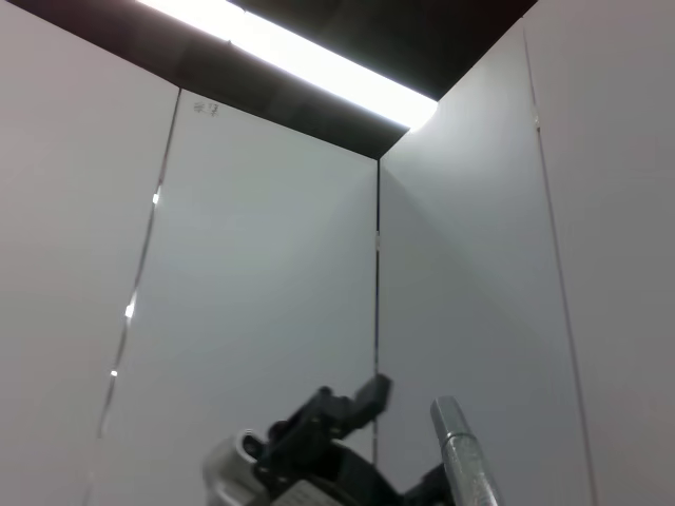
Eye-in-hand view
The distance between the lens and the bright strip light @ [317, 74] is 286.3 centimeters.
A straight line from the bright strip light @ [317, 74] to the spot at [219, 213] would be 190.4 centimeters long.
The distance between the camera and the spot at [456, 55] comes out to 302.3 centimeters.
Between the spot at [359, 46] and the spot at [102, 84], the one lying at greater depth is the spot at [359, 46].
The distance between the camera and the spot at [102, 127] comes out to 108.1 centimeters.
